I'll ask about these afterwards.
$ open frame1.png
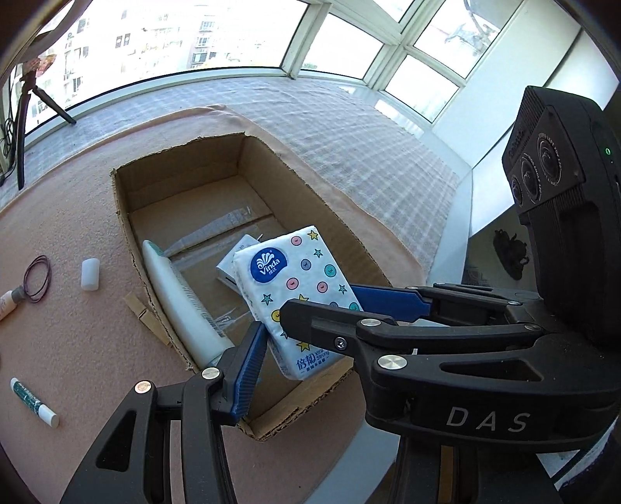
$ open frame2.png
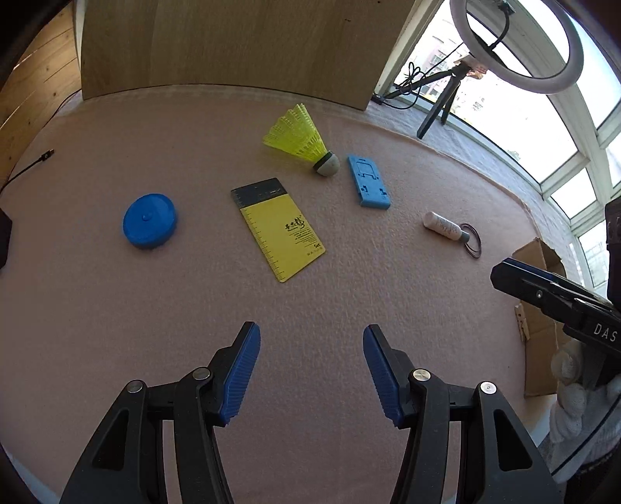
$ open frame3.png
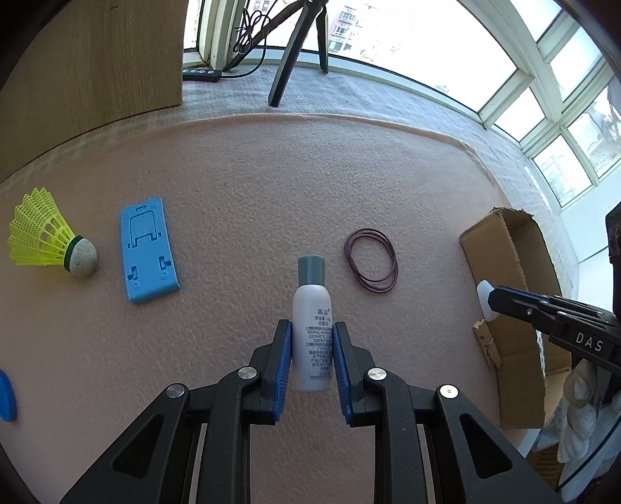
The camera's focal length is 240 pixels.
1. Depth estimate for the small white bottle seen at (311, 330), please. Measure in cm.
10.8 centimetres.
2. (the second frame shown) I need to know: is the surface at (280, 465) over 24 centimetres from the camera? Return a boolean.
False
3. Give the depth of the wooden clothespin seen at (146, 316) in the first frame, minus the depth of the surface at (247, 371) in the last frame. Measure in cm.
8.1 centimetres.
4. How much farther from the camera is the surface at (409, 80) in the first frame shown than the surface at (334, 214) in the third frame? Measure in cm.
82.0 centimetres.
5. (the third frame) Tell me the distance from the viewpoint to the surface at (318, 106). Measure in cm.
26.9 centimetres.
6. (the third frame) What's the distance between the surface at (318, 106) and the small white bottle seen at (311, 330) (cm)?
28.8 centimetres.
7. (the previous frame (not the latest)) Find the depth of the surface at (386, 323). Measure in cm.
19.3 centimetres.
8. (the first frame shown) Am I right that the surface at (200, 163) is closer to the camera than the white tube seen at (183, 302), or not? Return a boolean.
False
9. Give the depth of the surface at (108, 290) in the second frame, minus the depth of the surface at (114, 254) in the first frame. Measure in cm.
-4.3 centimetres.
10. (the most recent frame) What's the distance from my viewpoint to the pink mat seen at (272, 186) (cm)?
18.8 centimetres.
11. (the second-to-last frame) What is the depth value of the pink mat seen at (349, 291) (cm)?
19.5 centimetres.
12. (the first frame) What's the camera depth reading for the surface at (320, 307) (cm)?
9.5 centimetres.
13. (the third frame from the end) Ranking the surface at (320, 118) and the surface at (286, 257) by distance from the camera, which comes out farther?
The surface at (320, 118).
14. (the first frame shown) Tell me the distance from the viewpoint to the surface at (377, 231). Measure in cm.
33.6 centimetres.
